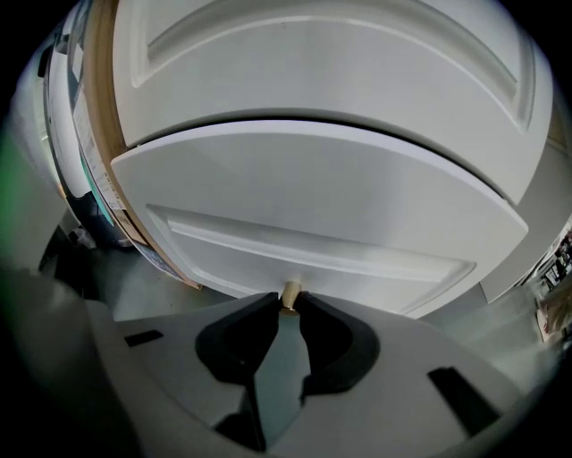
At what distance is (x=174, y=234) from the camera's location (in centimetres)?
11.3

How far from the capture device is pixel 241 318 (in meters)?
0.065

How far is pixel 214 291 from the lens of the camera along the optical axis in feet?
0.882

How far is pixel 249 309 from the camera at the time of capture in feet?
0.249

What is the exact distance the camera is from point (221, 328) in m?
0.053

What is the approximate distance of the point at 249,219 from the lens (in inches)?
3.34

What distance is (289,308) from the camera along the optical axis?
102 mm

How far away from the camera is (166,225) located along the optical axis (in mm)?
109
